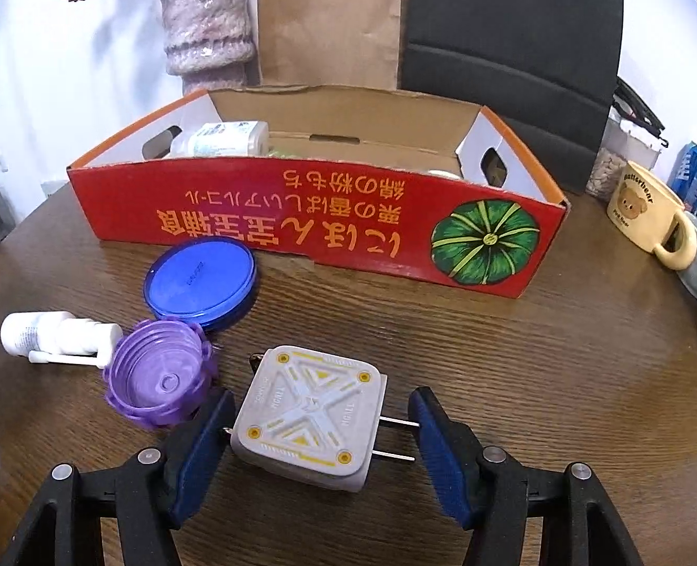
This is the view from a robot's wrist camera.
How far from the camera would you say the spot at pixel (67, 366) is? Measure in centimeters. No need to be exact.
13

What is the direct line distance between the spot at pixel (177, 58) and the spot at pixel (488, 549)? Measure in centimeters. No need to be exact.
51

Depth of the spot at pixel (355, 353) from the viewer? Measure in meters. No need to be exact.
0.15

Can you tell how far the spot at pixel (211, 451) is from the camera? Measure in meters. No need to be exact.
0.08

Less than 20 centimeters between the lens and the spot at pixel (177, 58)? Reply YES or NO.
NO.

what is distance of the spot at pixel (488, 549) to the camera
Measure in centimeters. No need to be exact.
4

